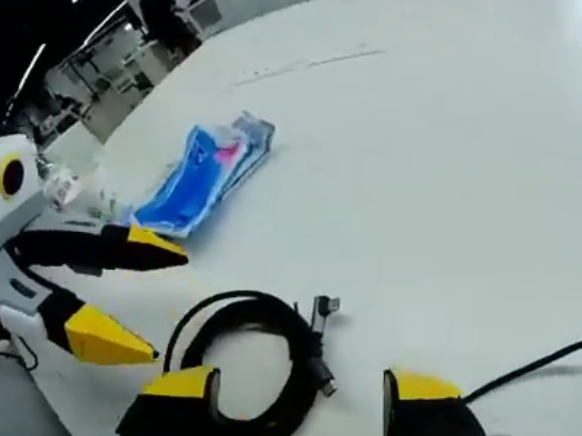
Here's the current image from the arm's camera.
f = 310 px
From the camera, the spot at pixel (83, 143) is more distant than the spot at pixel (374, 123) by 59 inches.
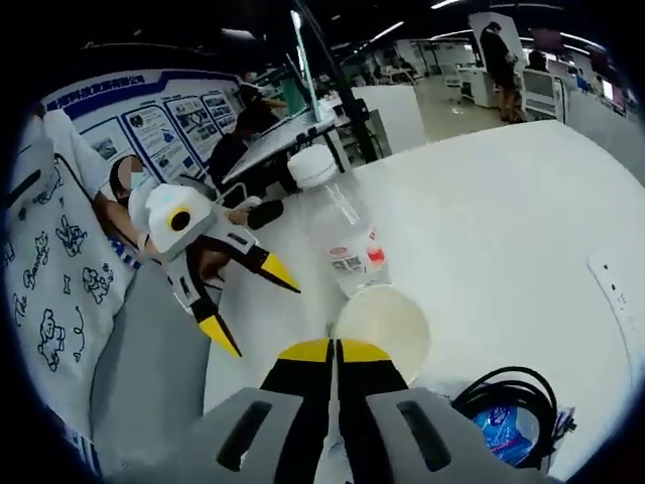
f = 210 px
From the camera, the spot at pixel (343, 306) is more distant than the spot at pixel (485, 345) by 4 inches.
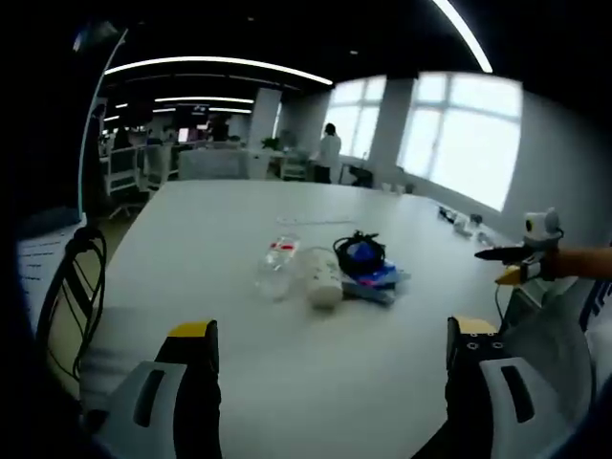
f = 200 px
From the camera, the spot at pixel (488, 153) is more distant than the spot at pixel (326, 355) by 58 inches.
